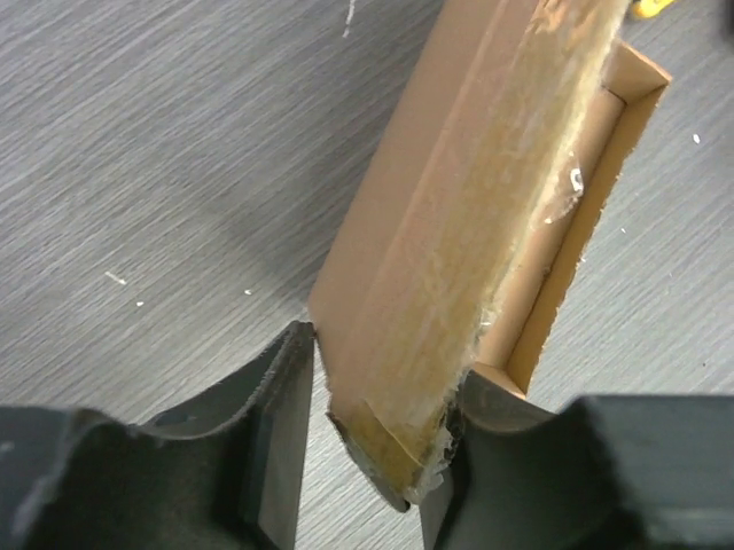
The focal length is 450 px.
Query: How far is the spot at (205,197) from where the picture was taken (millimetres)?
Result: 236 mm, roughly.
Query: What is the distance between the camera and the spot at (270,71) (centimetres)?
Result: I'd say 23.7 cm.
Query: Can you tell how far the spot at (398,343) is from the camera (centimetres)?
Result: I'd estimate 10.3 cm.
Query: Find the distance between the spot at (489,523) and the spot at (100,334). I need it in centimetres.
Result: About 23.1 cm.
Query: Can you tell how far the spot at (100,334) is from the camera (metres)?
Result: Its depth is about 0.232 m.
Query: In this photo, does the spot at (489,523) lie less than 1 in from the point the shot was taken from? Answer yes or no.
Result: No.
